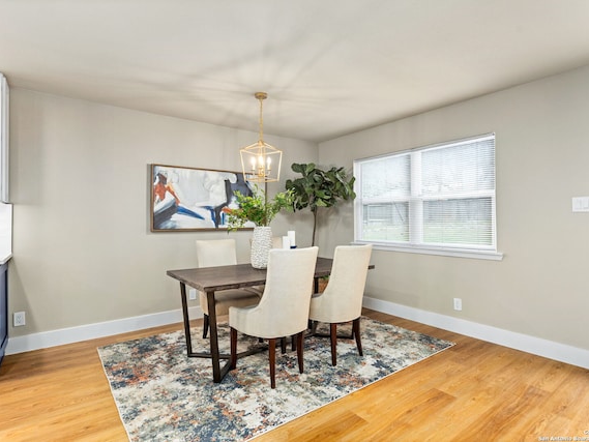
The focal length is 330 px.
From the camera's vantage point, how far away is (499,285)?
315 centimetres

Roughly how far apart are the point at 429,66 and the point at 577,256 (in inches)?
77.0

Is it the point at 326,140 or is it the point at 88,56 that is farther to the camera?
the point at 326,140

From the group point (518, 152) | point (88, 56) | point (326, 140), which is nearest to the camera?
point (88, 56)

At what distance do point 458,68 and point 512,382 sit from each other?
2.46 m

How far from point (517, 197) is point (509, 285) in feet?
2.71

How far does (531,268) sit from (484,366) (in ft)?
3.26

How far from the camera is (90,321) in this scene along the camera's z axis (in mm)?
3380

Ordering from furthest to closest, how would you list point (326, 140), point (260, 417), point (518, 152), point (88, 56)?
1. point (326, 140)
2. point (518, 152)
3. point (88, 56)
4. point (260, 417)

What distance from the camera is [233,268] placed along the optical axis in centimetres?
303

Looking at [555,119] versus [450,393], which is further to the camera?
[555,119]

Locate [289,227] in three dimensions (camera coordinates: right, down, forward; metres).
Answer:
(-0.08, 0.09, 4.96)

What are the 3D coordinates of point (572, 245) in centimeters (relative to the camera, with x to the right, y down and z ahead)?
(228, 20, 269)

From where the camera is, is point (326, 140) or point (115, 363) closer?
point (115, 363)

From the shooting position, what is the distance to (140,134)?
12.1 feet

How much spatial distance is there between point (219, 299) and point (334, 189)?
2225mm

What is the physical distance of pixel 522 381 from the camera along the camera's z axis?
2.41 m

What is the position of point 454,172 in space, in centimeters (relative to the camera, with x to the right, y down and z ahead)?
(174, -53, 356)

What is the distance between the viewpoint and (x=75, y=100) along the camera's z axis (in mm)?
3318

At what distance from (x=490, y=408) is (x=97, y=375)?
9.24 feet

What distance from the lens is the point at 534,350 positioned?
289 cm

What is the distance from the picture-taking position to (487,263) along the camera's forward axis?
3244 millimetres

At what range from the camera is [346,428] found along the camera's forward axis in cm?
189
